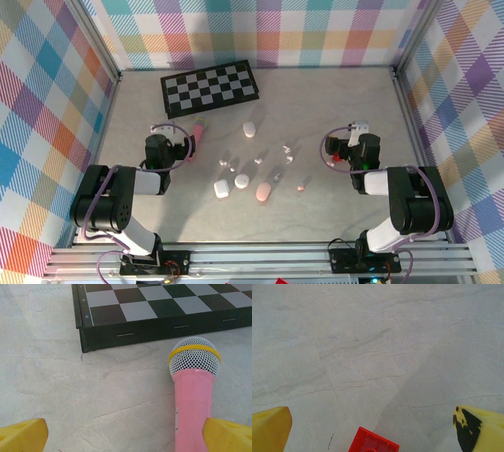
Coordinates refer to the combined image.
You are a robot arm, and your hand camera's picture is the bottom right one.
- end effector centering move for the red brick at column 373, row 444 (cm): right: 0.1, down: 3.7
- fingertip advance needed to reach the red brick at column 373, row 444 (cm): 0.7
